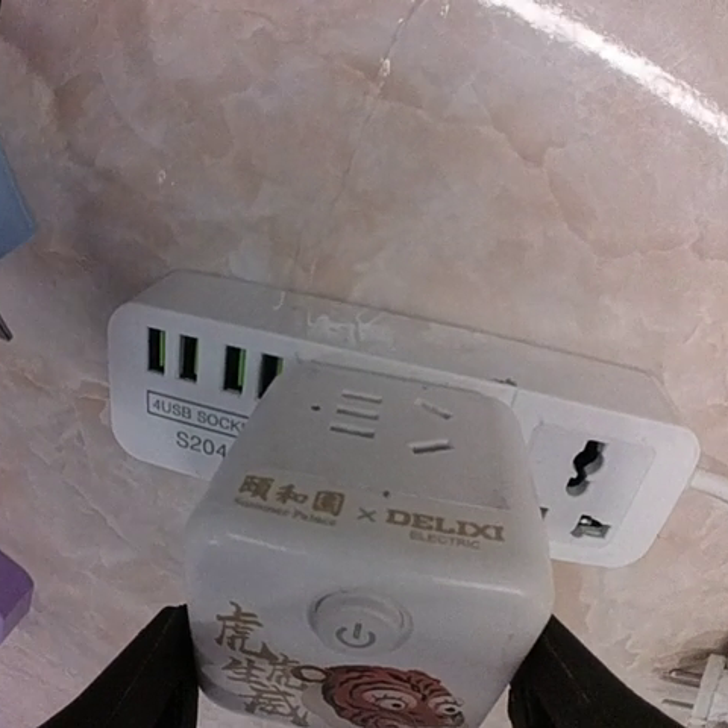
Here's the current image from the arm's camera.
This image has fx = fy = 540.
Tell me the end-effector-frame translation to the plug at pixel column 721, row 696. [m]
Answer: right: 0.155, then down: 0.103, then forward: 0.013
